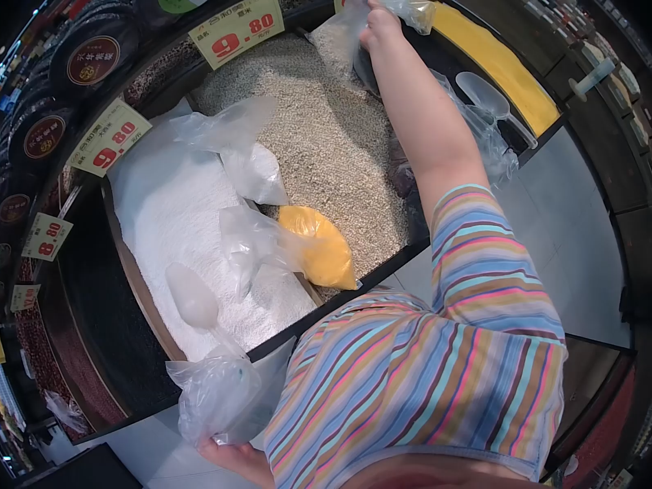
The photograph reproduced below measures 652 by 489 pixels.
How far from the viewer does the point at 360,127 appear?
0.536 meters

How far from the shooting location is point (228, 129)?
0.312 metres

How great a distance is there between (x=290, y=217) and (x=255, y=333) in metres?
0.271

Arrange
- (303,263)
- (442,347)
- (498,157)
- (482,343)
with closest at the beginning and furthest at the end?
(482,343), (442,347), (498,157), (303,263)

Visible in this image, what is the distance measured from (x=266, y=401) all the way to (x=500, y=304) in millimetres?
416

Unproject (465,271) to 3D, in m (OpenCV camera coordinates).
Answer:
(0.119, 0.022, 0.190)

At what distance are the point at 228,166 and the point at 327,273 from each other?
0.270 m

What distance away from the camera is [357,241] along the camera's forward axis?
51.8 centimetres

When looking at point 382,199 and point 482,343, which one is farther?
point 382,199

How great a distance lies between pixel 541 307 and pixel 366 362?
0.175m

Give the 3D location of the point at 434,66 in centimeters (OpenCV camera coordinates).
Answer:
(30.6, -49.7, 52.1)

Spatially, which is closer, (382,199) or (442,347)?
(442,347)

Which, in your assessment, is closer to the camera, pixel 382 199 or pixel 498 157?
pixel 498 157

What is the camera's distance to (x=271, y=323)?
529 mm

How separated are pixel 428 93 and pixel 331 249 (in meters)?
0.325

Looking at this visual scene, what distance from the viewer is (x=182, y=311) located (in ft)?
1.564

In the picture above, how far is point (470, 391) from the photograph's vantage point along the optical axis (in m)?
0.133

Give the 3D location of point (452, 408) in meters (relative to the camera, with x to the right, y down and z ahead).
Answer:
(0.093, 0.117, 0.135)

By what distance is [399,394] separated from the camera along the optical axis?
6.73 inches

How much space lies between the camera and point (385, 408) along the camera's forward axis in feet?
0.564

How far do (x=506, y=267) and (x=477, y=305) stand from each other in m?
0.042

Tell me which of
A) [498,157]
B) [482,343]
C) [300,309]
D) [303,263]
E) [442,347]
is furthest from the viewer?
[300,309]

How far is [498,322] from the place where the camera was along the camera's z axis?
0.476ft
